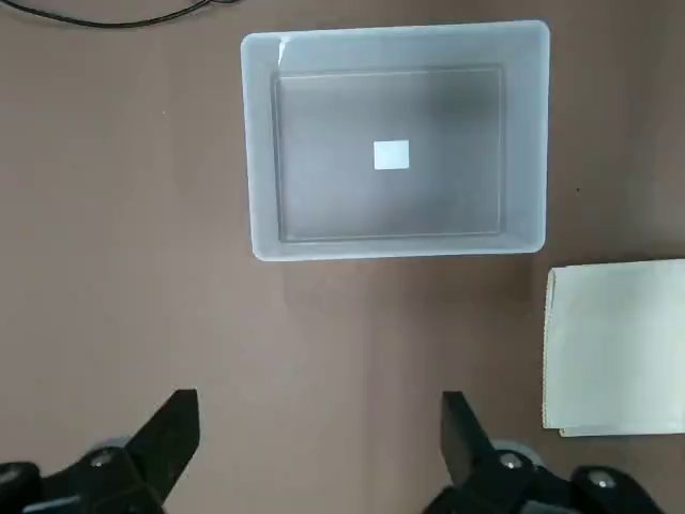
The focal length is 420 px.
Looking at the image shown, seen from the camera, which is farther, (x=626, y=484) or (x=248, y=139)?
(x=248, y=139)

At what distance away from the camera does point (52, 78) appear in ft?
1.792

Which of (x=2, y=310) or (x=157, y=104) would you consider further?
(x=2, y=310)

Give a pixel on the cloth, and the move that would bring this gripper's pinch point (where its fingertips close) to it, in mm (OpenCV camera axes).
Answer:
(615, 347), offset (379, 65, 406)

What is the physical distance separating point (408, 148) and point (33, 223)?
0.524 m

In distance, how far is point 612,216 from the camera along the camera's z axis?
0.550 meters

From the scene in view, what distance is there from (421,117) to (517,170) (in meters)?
0.140

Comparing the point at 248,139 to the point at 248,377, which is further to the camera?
the point at 248,377

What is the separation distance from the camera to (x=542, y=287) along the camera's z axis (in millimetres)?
564

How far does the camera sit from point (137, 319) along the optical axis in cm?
58.3

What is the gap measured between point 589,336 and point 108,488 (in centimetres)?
61.4

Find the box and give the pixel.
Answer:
(396,140)

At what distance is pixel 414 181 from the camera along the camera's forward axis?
1.809ft

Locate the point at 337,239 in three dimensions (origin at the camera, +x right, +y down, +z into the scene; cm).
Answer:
(-0.9, -3.2, 56.3)

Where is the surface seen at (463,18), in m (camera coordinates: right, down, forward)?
(0.153, -0.313, 0.527)

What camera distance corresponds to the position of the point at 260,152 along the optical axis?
487 millimetres

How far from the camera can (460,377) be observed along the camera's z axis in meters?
0.581

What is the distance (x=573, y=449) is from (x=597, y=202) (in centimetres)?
34.9

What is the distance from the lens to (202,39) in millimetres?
537
